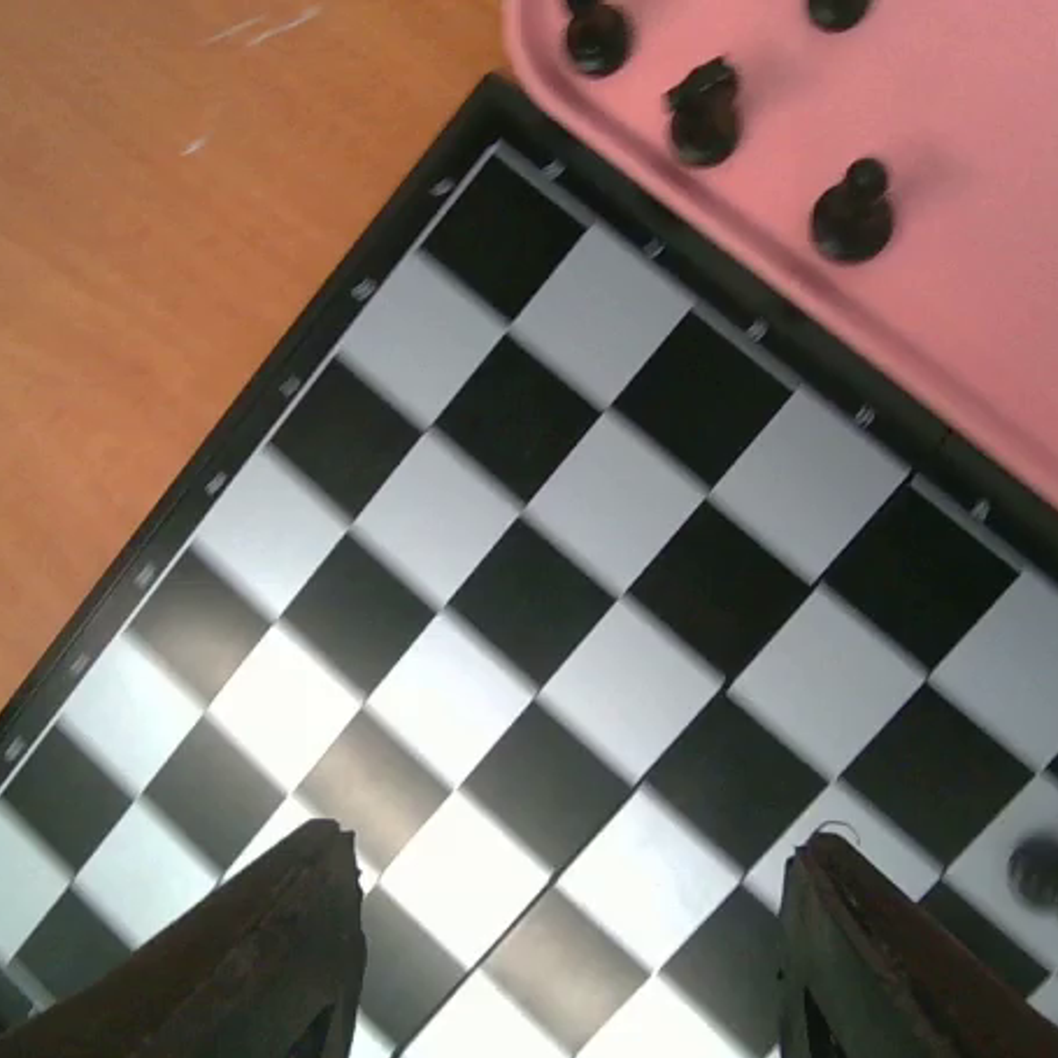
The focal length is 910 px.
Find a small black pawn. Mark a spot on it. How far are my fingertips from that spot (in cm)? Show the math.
Where the fingertips would meet: at (578, 879), depth ~ 9.5 cm
Small black pawn: at (854, 210), depth ~ 20.9 cm
Ahead = object depth - fingertip depth = 20.9 - 9.5 = 11.4 cm
Right of the fingertips ~ 6.5 cm
Down from the fingertips ~ -11.4 cm
Straight-line distance = sqrt(ahead**2 + right**2 + down**2) = sqrt(11.4**2 + 6.5**2 + (-11.4)**2) = 17.4 cm
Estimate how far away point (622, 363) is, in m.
0.217
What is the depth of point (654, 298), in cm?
21.5
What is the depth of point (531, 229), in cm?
22.0
